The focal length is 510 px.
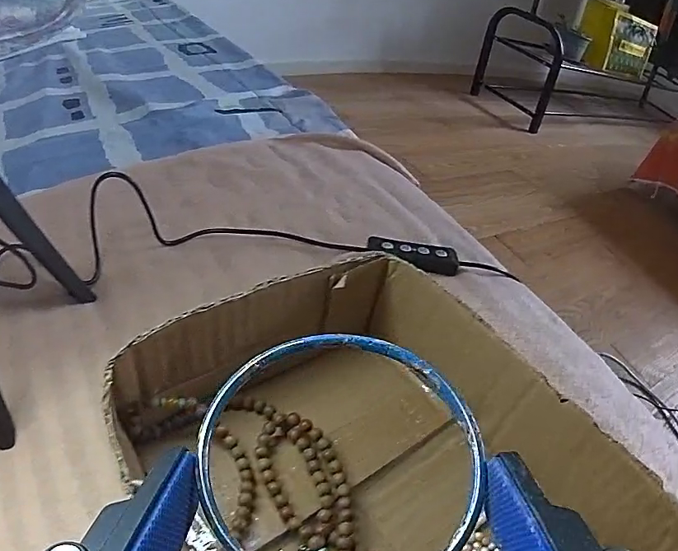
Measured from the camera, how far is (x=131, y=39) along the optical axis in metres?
0.837

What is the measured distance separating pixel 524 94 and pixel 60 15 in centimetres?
174.5

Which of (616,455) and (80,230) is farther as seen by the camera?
(80,230)

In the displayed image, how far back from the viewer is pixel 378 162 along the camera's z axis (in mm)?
507

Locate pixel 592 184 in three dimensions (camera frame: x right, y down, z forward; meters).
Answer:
(0.761, -0.288, 1.381)

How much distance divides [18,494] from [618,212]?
1.462 metres

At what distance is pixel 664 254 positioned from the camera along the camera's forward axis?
1.151 meters

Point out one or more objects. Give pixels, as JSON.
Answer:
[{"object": "blue bangle", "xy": [341, 469]}, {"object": "cardboard box", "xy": [606, 431]}]

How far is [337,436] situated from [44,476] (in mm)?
153

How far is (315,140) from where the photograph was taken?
0.511m

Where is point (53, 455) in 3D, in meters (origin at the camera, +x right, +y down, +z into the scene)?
(-0.147, 0.089, 0.218)

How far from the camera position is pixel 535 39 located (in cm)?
180.5

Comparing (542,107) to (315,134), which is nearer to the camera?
(315,134)

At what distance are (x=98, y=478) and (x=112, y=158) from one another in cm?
34.6

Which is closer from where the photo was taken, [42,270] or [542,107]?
[42,270]

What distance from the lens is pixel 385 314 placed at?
11.36 inches

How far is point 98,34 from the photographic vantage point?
86.8 centimetres

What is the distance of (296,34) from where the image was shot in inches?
61.51
